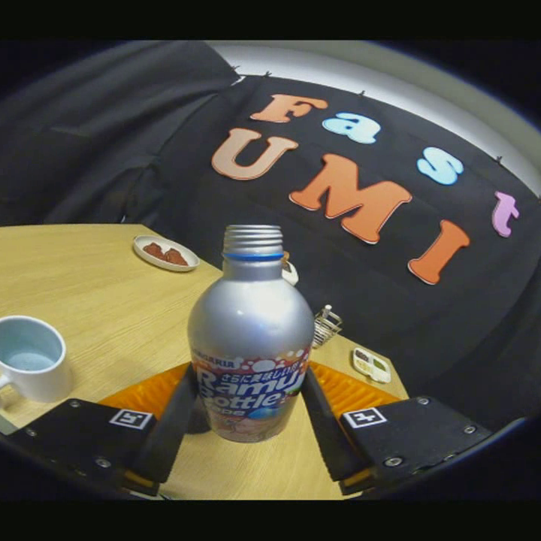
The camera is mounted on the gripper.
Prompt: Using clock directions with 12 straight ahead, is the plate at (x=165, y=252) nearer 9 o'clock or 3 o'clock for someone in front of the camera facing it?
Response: 3 o'clock

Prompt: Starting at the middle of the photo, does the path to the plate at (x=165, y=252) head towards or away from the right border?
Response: away from

